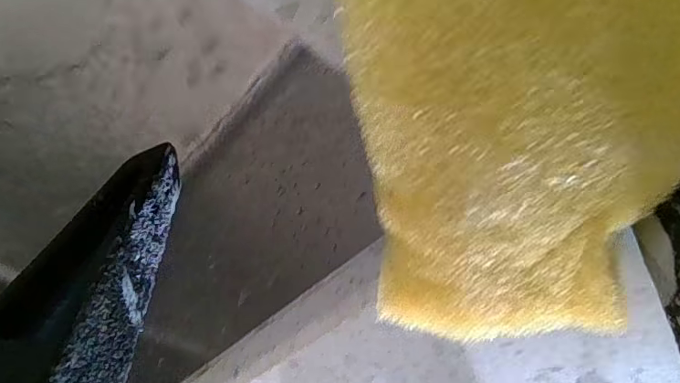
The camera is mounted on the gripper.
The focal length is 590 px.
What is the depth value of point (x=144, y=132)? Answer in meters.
About 0.383 m.
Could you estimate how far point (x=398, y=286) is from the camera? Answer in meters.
About 0.132 m.
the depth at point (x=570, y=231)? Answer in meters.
About 0.113 m.
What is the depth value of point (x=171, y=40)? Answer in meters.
About 0.340 m.
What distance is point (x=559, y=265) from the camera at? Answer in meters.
About 0.119 m.
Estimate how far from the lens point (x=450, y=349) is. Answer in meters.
About 0.177 m.
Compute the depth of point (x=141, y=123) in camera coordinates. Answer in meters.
About 0.379 m.
